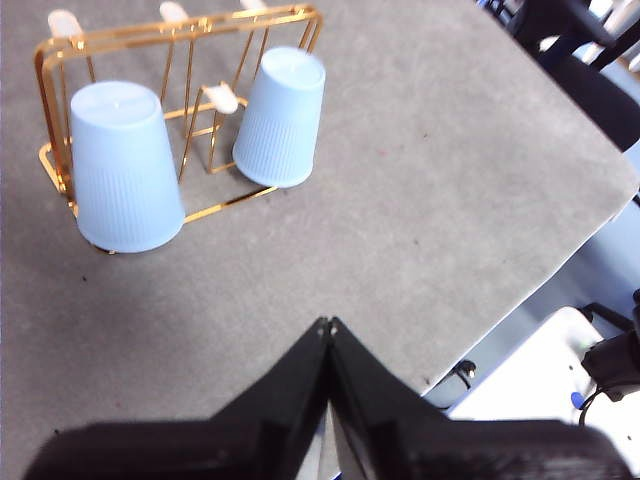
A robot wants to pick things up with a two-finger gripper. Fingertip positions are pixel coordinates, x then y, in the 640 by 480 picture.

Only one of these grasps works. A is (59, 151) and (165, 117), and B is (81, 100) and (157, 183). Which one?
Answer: A

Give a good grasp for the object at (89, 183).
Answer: [[62, 170], [184, 133]]

